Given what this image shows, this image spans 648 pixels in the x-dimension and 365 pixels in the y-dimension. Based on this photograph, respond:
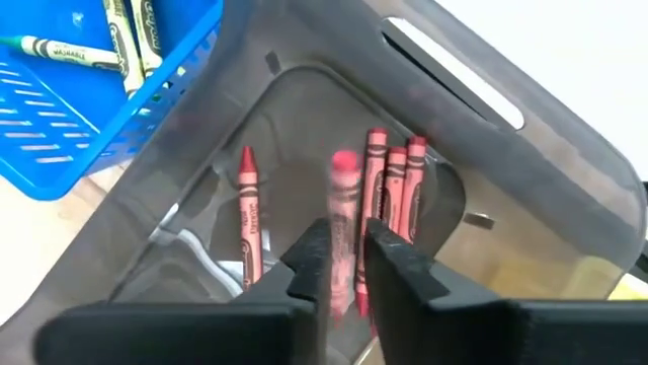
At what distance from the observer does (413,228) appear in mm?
161

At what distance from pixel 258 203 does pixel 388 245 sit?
0.095 metres

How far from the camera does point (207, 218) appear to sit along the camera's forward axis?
0.540 ft

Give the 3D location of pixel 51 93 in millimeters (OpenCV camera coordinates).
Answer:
(-131, -42, 157)

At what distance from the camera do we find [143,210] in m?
0.157

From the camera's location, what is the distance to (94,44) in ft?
0.519

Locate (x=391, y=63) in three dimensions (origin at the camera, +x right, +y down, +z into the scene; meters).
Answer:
(0.026, -0.044, 0.126)

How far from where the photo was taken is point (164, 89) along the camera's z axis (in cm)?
11.5

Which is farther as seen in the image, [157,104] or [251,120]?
[251,120]

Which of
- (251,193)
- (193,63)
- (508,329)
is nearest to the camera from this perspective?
(508,329)

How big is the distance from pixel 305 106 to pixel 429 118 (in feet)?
0.196

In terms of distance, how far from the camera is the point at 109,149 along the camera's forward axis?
0.112 metres

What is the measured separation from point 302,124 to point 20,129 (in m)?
0.112

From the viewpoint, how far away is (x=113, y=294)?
16.2 centimetres

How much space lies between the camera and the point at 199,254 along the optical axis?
0.540 ft

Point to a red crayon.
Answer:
(344, 193)

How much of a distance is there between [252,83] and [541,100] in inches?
4.67
